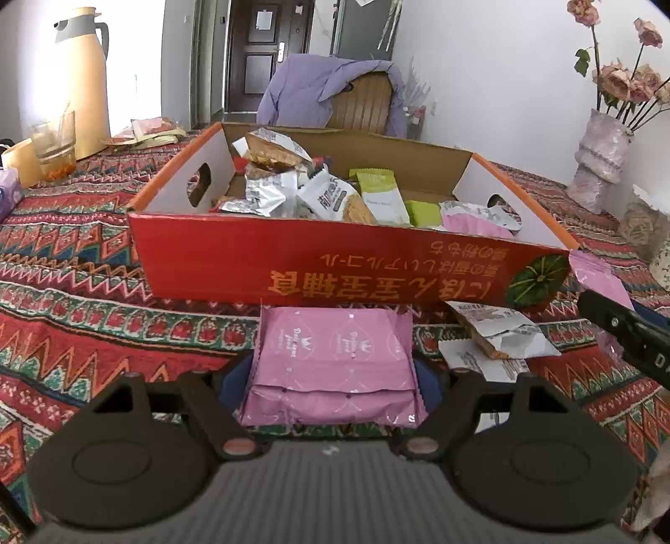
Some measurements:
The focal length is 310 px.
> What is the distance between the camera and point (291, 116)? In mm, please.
1025 millimetres
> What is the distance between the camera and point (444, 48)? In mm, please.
1422 millimetres
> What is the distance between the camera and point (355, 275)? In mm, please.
191 millimetres
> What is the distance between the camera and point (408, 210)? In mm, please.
306 millimetres
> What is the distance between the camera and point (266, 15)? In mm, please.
3140 millimetres
